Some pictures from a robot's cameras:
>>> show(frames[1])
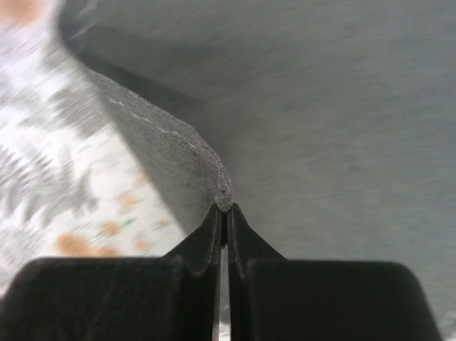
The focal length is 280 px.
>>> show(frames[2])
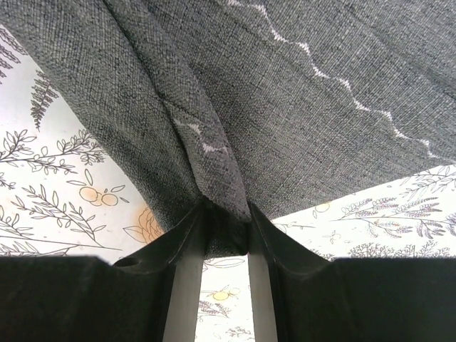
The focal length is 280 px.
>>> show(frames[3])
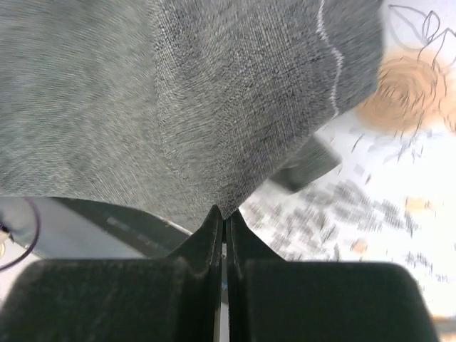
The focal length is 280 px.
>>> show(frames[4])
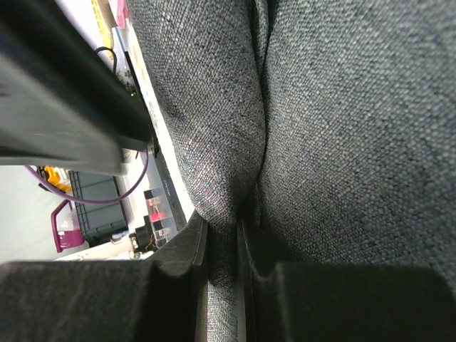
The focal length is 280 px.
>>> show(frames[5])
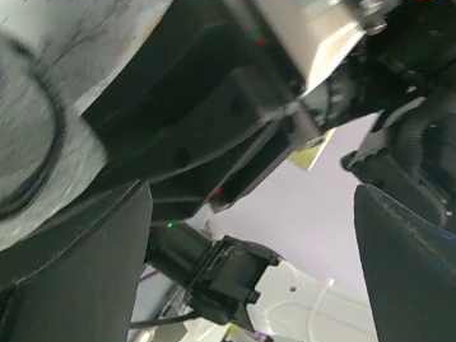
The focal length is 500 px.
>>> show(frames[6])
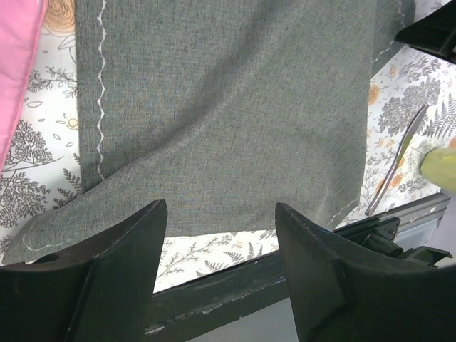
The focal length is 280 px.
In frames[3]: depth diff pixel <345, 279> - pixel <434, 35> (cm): -9.5
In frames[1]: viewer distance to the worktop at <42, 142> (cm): 26.1
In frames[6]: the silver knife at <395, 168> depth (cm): 52.5
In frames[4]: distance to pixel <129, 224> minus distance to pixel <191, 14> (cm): 212.6
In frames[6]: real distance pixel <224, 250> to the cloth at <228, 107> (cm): 20.8
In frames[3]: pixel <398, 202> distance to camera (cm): 18.7
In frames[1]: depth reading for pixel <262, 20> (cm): 20.7
